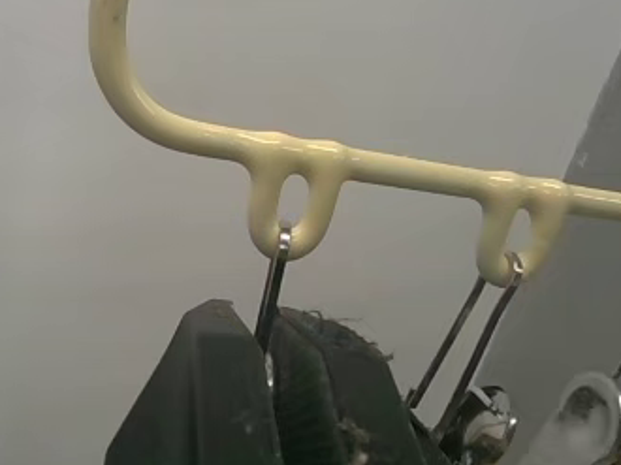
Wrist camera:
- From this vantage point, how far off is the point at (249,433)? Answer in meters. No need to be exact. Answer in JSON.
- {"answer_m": 0.07}
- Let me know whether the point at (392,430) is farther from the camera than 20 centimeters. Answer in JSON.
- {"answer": false}
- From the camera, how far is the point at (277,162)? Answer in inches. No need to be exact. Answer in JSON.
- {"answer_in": 5}
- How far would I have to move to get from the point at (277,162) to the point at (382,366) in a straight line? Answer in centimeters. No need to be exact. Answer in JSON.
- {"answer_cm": 5}
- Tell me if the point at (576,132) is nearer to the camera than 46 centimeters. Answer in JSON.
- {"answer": false}
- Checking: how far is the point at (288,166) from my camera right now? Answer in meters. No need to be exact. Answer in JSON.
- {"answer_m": 0.13}
